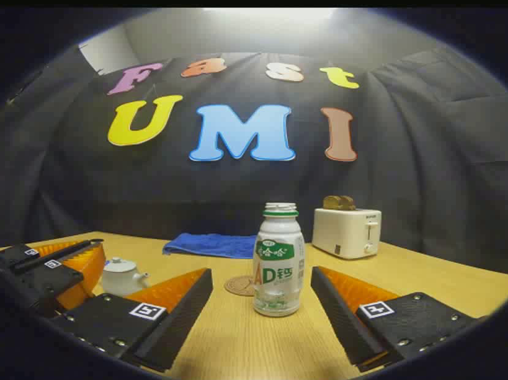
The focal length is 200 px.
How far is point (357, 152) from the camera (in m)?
0.678
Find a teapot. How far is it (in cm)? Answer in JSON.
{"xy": [122, 278], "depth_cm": 21.6}
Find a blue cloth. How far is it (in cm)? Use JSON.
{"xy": [212, 245], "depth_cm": 57.1}
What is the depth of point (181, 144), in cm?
66.9
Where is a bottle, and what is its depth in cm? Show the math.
Location: (277, 261)
Edges: (253, 259), (304, 259)
Size in the image = 304 − 253 = 51 px
Actual size ≈ 6.0 cm
Distance = focal length × actual size / size in the image = 200 × 6.0 / 51 = 23.5 cm
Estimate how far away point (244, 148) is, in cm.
67.3
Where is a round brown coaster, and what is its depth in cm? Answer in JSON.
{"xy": [239, 286], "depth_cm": 33.5}
